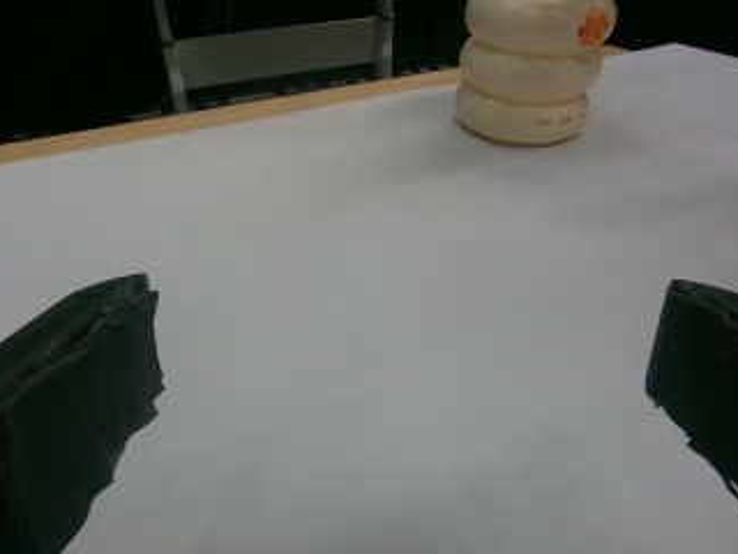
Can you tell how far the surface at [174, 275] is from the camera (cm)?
About 25.6 centimetres.
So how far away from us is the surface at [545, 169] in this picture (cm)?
About 35.4 centimetres.
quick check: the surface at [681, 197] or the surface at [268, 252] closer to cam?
The surface at [268, 252].
